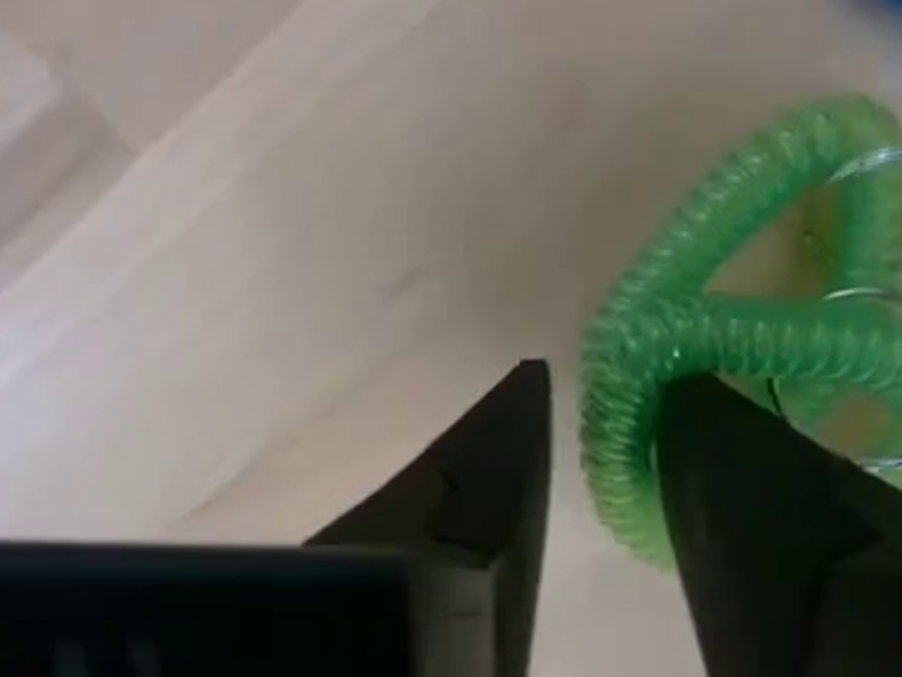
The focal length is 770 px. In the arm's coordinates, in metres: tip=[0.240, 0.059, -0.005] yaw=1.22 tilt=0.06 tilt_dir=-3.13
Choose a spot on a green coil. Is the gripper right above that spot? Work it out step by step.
Green coil: at (671, 331)
Where the gripper would land: (578, 393)
Offset right in the picture ~ 0.009 m
Offset up in the picture ~ 0.015 m
Picture right, in the arm's axes = (cos(yaw), sin(yaw)) = (cos(1.22), sin(1.22)) = (0.344, 0.939)
Picture up, in the arm's axes = (-sin(yaw), cos(yaw)) = (-0.939, 0.344)
Move = offset right * picture right + offset up * picture up = 0.009 * (0.344, 0.939) + 0.015 * (-0.939, 0.344) = (-0.011, 0.014) m
Target = tip + move = (0.240, 0.059) + (-0.011, 0.014) = (0.229, 0.073) m
Length of the move = sqrt((-0.011)**2 + 0.014**2) = 0.018 m
Lined up (within 0.02 m)? 0.018 < 0.02, so yes
